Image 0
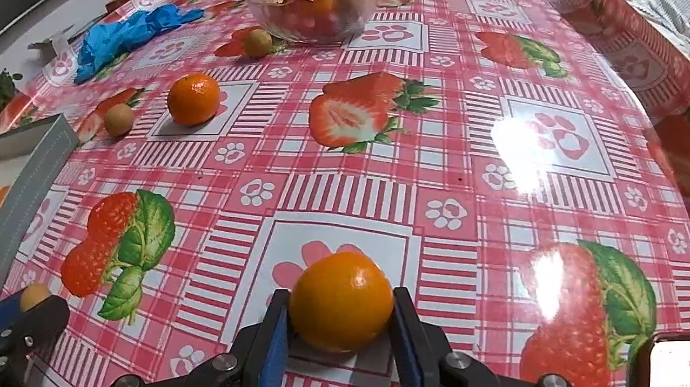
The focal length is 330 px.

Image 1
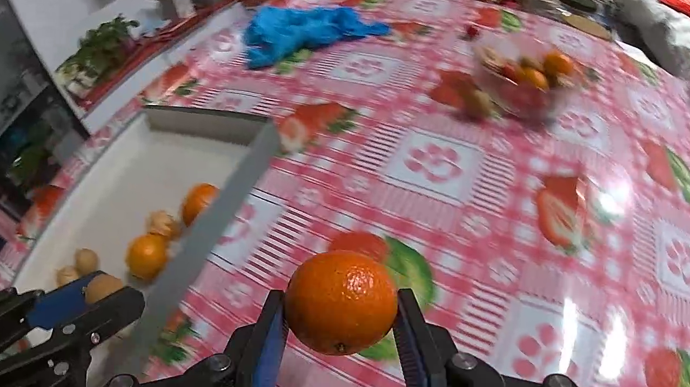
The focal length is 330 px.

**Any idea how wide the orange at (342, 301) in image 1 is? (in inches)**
Best guess: 1.5in.

